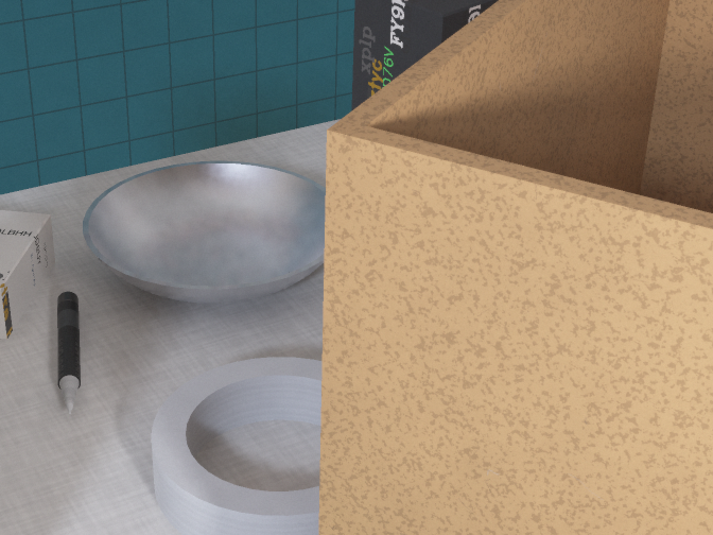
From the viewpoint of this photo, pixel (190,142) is 42.9 in away.
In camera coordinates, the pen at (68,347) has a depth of 24.4 in.
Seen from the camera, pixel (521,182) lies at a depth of 12.5 in.
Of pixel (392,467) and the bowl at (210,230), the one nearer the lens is pixel (392,467).
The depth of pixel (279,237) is 28.4 in.
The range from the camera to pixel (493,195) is 12.7 in.
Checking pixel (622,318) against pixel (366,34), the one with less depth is pixel (622,318).
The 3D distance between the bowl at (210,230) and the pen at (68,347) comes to 5.2 in.
